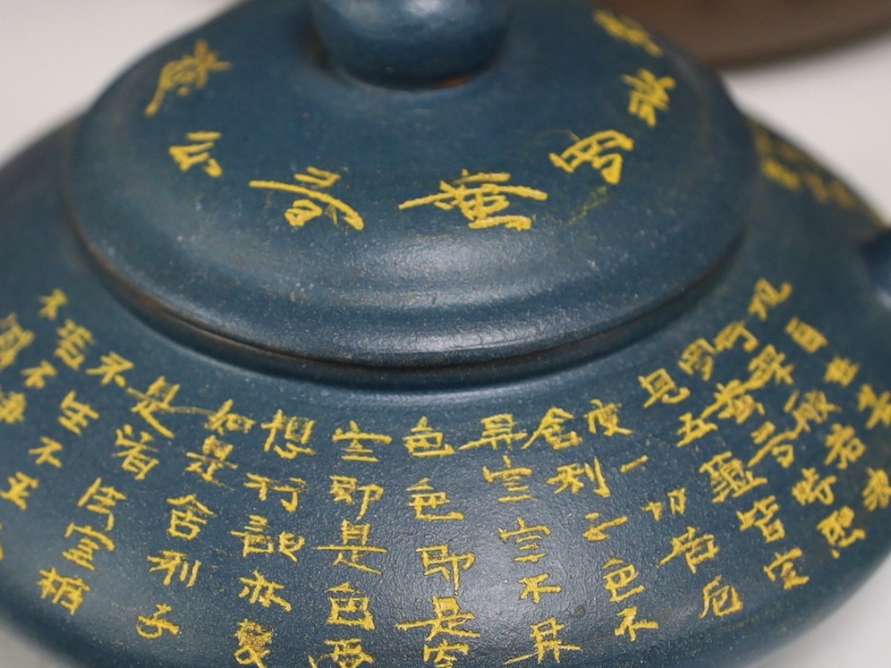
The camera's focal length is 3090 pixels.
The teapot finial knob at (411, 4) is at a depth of 31.8 centimetres.
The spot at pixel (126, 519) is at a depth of 31.8 centimetres.
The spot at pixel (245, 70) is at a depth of 33.0 centimetres.
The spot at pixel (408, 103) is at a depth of 32.3 centimetres.
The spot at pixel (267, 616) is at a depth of 31.2 centimetres.
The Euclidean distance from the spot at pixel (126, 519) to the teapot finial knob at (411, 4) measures 6.0 centimetres.
